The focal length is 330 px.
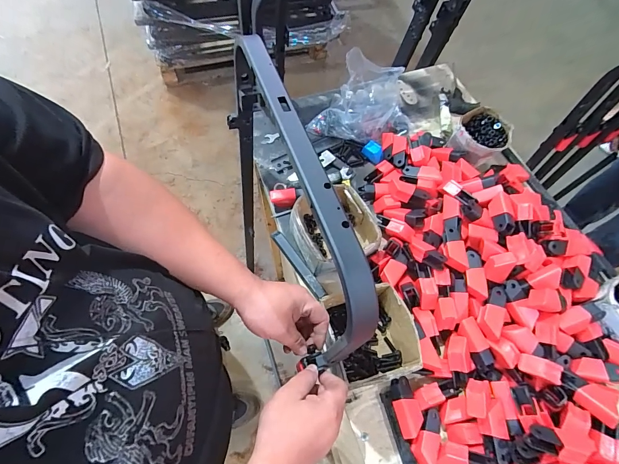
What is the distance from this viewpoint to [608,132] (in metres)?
0.738

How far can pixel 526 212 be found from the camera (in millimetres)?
617

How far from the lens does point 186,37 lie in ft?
5.750

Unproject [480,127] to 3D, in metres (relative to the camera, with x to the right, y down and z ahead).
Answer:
(0.406, -0.248, 0.770)

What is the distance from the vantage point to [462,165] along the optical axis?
0.714 metres

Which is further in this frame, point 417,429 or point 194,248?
point 417,429

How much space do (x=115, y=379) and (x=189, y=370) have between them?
2.80 inches

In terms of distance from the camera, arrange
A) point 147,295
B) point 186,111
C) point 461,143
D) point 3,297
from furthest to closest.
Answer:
point 186,111 > point 461,143 > point 147,295 > point 3,297

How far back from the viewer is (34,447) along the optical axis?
18.7cm

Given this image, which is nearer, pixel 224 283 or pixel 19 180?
pixel 19 180

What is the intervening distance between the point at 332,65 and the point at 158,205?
206.9 centimetres

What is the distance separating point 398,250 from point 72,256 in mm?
525

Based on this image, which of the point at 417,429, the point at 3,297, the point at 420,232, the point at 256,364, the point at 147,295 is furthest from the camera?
the point at 256,364

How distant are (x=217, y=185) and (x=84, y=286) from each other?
1444 millimetres

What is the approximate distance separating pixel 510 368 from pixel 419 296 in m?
0.180

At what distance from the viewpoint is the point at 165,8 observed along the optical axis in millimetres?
1616

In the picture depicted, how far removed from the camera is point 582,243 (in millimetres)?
646

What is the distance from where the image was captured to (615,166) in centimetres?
116.1

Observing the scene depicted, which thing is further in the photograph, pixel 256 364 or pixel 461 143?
pixel 256 364

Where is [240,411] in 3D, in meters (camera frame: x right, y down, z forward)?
(-0.246, 0.643, 1.167)

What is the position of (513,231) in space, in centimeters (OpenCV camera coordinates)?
(37.8, -0.1, 60.3)

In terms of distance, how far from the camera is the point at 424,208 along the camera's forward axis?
69.6cm

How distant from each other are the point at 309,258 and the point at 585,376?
1.671 ft
